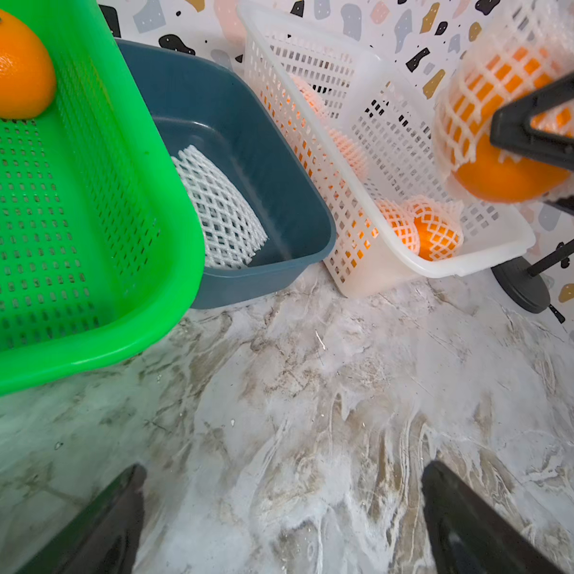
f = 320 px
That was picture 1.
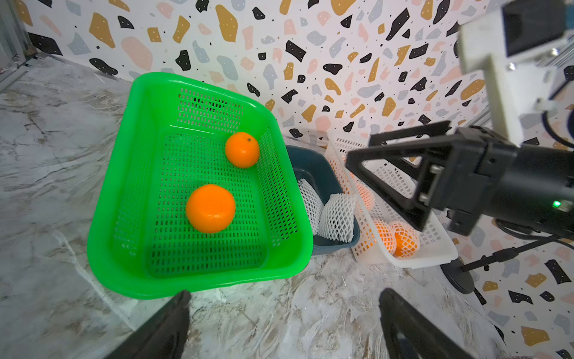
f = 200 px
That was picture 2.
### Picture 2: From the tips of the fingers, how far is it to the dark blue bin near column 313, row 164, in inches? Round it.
That's about 17 inches.

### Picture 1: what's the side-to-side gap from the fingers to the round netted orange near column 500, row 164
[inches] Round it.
It comes to 5 inches right.

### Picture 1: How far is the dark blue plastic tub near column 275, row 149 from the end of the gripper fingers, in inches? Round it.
About 11 inches straight-line.

